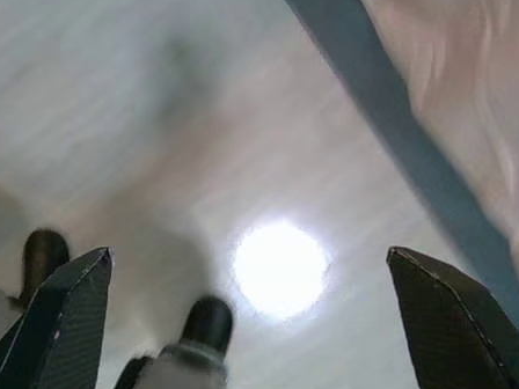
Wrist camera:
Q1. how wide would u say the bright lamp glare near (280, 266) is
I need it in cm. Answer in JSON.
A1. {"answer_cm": 13.8}

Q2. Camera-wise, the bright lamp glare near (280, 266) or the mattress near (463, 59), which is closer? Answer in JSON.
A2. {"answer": "mattress"}

